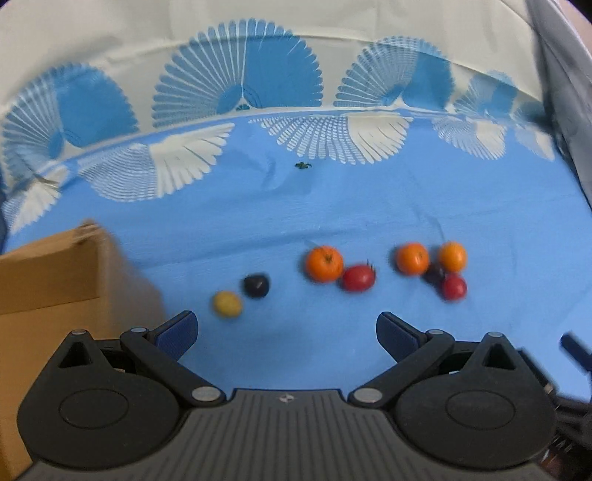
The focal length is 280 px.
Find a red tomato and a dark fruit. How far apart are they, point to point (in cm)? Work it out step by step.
Red tomato: at (358, 278), depth ≈ 26.5 cm
Dark fruit: at (255, 284), depth ≈ 26.1 cm
Gap in the image plane ≈ 10.1 cm
Depth gap = 26.5 - 26.1 = 0.4 cm
Straight-line distance = sqrt(gap in the image plane^2 + depth gap^2) = sqrt(10.1^2 + 0.4^2) = 10.1 cm
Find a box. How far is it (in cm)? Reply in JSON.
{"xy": [62, 283], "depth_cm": 18.6}
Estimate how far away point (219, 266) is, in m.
0.284
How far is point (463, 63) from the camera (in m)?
0.382
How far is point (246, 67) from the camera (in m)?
0.339
